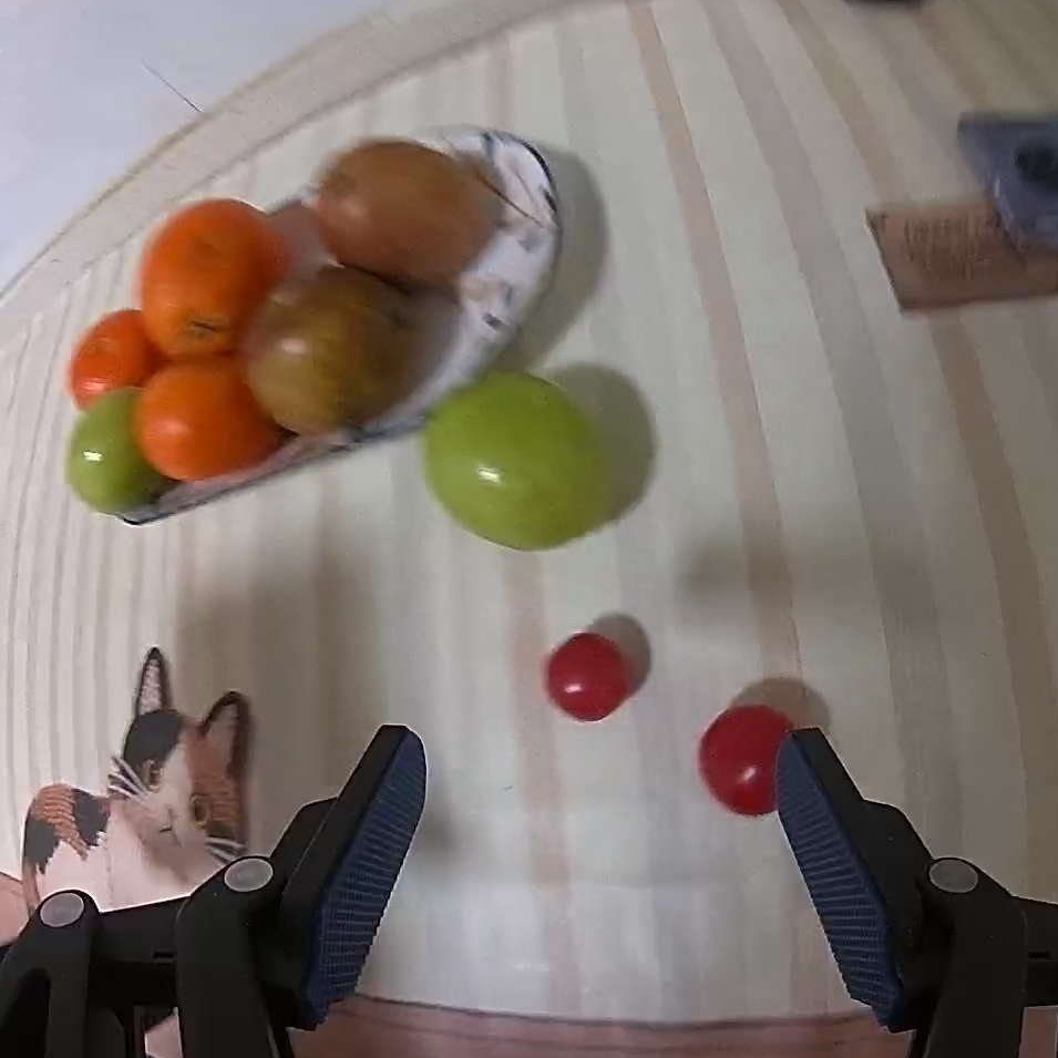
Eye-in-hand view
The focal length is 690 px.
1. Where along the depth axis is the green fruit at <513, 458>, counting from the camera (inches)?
7.6 in
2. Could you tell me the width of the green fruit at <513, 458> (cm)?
5.1 cm
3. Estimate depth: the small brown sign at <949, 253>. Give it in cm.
21.1 cm
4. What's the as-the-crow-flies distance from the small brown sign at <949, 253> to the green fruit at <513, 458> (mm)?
176 mm
